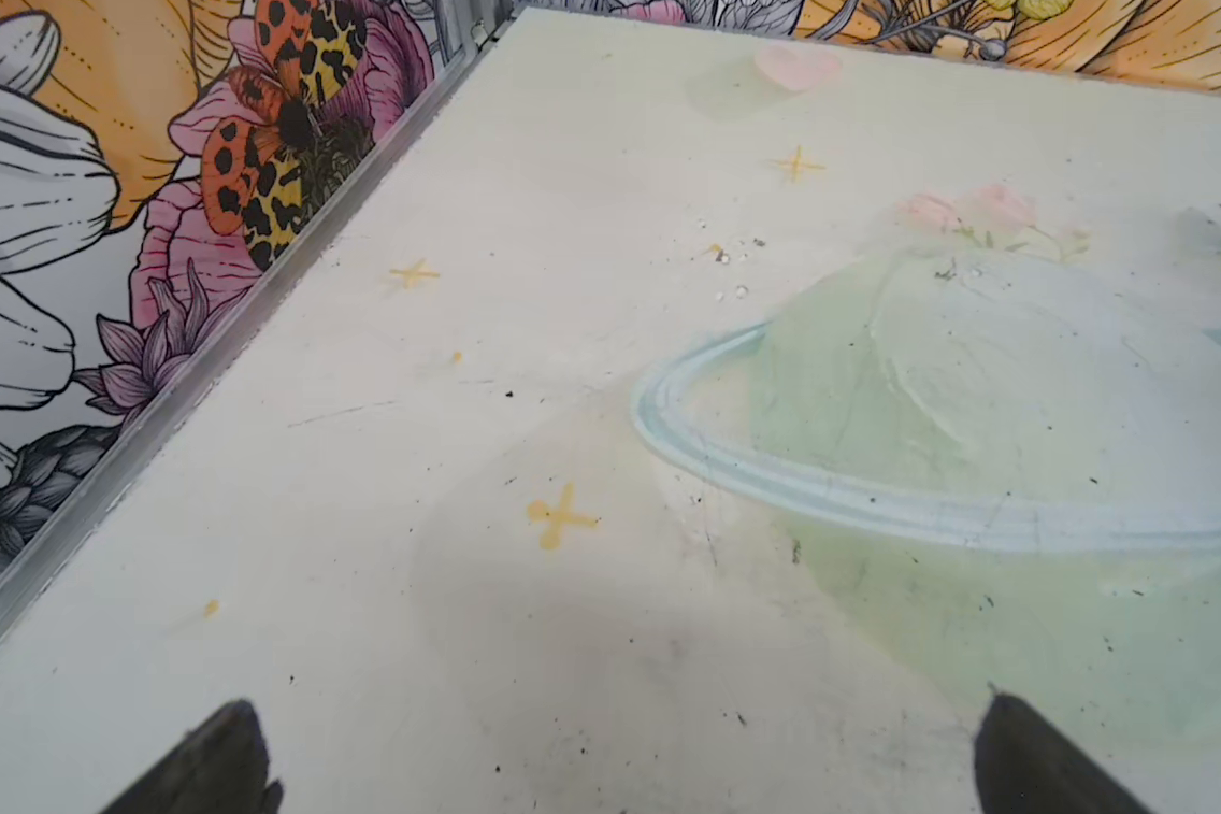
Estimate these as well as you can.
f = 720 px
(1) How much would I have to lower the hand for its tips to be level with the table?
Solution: 4.6 inches.
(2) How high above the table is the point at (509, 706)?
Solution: 0.0 inches.
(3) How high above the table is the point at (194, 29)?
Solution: 3.0 inches.
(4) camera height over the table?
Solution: 8.6 inches.
